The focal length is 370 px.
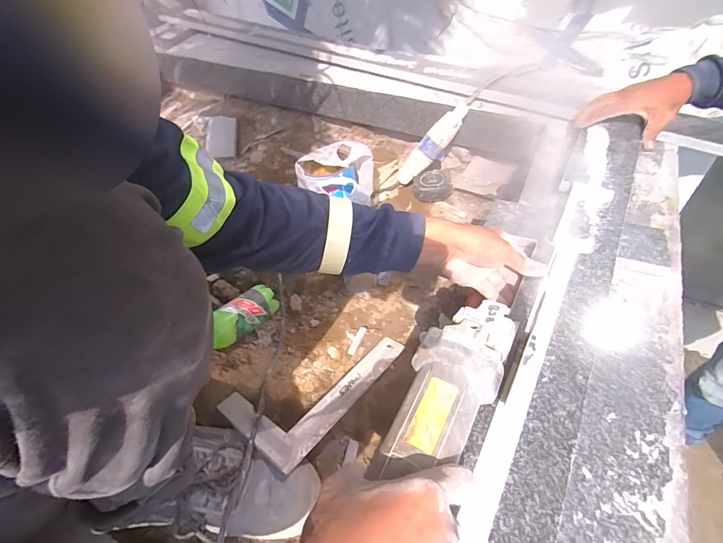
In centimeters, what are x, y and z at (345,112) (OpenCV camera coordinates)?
(-4.0, -39.9, 92.6)

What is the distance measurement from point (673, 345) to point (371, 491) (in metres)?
0.385

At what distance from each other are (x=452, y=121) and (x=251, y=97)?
63.0 centimetres

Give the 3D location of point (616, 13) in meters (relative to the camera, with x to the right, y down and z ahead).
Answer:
(0.623, -0.631, 0.900)

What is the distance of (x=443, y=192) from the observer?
80.4cm

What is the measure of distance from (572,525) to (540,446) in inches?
2.69

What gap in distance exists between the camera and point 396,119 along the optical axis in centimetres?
88.4

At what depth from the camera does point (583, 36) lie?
0.941m

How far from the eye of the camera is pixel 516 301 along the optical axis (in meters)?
0.415

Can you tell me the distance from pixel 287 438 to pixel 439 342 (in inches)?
10.69

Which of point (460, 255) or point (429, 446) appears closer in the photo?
point (429, 446)

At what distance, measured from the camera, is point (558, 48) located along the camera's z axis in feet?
3.204

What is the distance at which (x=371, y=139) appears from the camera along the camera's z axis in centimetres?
97.5

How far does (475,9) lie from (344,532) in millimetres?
1217

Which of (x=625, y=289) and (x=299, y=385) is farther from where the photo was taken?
(x=299, y=385)

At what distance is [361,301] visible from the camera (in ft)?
2.229

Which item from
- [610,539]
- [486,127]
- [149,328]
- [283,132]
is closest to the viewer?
[149,328]

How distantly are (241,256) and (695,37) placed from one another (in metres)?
1.159

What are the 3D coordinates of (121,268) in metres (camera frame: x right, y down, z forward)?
(-0.088, -0.001, 0.134)

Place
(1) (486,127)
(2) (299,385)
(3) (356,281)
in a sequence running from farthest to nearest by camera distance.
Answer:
(1) (486,127) → (3) (356,281) → (2) (299,385)

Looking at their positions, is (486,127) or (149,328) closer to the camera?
(149,328)

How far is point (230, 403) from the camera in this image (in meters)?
0.513

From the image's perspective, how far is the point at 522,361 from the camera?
33.2 centimetres
